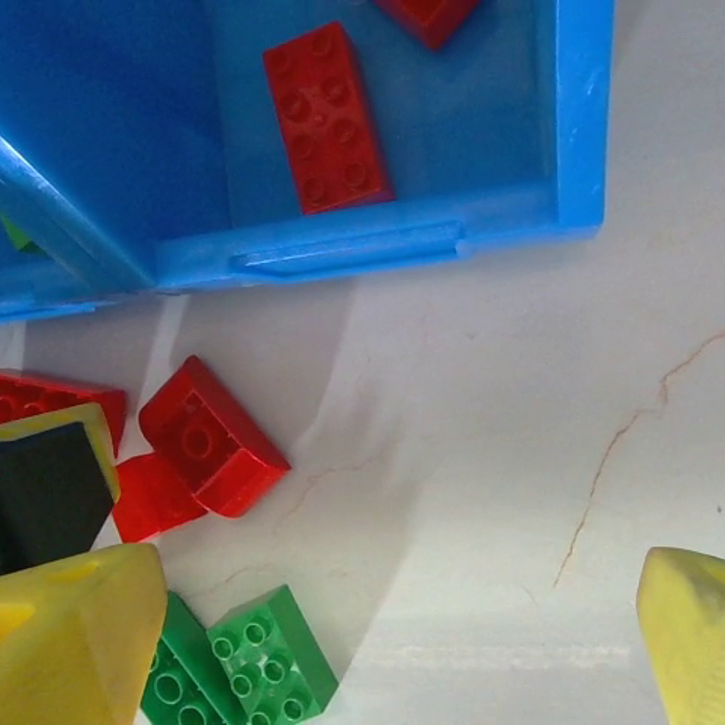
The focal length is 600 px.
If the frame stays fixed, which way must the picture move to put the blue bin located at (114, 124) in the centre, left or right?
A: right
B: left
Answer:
A
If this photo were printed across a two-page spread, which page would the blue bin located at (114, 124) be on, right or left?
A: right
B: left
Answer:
B
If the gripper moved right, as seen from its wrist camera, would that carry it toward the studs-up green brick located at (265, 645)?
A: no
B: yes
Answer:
A
